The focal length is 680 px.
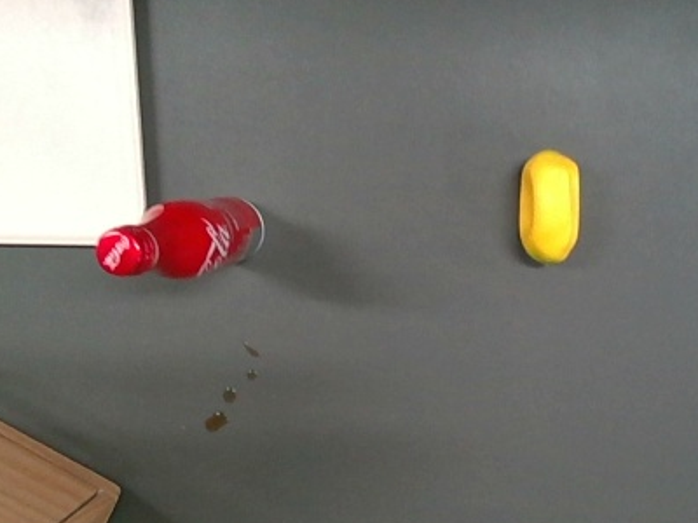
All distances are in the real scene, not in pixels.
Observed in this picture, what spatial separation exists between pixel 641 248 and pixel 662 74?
13.2cm

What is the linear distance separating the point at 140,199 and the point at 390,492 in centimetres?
32.0

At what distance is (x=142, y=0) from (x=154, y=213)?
0.207 m

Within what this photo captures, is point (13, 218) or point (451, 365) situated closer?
point (451, 365)

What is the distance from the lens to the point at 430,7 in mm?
519

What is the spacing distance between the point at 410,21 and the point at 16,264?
0.380m

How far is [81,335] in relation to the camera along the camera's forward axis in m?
0.593

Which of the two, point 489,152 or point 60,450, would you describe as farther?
point 60,450

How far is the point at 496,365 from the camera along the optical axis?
54.2cm

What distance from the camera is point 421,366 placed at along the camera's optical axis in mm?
551

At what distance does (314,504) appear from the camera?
1.900 feet

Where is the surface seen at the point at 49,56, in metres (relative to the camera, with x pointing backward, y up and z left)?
(-0.566, 0.159, 0.232)

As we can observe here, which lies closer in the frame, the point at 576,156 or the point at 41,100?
the point at 576,156

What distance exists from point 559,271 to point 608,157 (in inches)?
3.73

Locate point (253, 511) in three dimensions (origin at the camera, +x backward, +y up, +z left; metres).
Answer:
(-0.588, -0.222, 0.084)

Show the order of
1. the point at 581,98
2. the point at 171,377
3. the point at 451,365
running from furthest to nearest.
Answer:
the point at 171,377 → the point at 451,365 → the point at 581,98

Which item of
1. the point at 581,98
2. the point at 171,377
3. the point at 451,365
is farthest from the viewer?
the point at 171,377

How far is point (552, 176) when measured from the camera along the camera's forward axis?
0.477 metres

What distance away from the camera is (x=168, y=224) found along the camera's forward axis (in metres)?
0.427

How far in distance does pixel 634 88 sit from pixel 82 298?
1.563ft

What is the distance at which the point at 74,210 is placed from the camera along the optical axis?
578mm

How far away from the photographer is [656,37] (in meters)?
0.497

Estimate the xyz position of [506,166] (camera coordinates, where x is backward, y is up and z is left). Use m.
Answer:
(-0.523, 0.074, -0.124)
